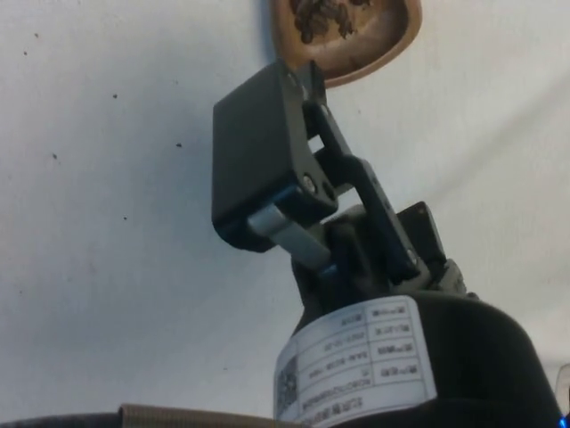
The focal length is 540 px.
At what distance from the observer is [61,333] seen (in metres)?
0.393

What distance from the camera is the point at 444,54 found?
0.314 metres

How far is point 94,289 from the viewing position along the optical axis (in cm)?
37.3

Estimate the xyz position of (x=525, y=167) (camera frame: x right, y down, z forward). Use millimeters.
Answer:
(167, -39, 383)

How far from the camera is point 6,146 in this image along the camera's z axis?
29.4 centimetres

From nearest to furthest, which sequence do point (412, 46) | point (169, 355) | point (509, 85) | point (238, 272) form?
1. point (412, 46)
2. point (509, 85)
3. point (238, 272)
4. point (169, 355)

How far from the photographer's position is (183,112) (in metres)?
0.303

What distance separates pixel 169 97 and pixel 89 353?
0.221 metres

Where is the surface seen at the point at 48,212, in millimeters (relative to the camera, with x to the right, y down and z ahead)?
(-142, -6, 326)

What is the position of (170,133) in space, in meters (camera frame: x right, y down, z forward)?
(-0.066, -0.051, 0.309)

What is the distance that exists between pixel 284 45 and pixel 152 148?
9.8 cm

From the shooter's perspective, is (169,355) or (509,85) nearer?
(509,85)

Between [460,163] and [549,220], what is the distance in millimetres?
110

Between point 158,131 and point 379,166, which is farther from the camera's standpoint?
point 379,166

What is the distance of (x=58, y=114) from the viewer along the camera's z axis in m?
0.289

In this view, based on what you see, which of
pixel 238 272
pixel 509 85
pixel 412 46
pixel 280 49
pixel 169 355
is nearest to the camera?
pixel 280 49

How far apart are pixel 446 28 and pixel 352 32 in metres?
0.057

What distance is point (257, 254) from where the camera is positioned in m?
0.384

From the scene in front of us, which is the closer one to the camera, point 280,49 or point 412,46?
point 280,49

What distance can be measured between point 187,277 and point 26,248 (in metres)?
0.104

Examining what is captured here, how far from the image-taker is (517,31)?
314mm

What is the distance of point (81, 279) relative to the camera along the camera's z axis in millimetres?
364

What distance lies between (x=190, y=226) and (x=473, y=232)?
0.705 feet
